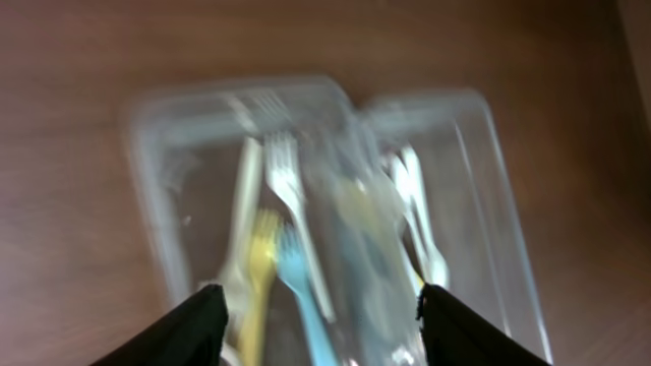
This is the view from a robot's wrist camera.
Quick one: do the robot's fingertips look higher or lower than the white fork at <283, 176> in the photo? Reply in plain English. In the photo, the robot's fingertips appear lower than the white fork at <283, 176>.
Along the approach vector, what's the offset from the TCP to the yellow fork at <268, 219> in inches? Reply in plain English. Depth-wise, along the approach, the yellow fork at <268, 219> lies in front of the fingers by 6.8 in.
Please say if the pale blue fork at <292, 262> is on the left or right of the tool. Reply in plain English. Compared with the jaws, the pale blue fork at <292, 262> is off to the left.
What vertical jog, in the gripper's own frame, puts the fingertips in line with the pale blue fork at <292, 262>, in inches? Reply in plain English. The TCP, moving up or down in the gripper's own frame to center on the pale blue fork at <292, 262>, needs to go 4.7 in down.
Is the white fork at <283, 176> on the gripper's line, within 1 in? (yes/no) No.
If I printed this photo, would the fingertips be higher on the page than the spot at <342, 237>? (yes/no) No.
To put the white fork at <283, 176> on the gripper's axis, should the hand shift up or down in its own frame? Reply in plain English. For pointing at the white fork at <283, 176>, the required vertical shift in the end effector's frame is down.
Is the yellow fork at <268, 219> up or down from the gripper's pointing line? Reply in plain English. In gripper coordinates, pointing straight at the yellow fork at <268, 219> requires the gripper to move down.
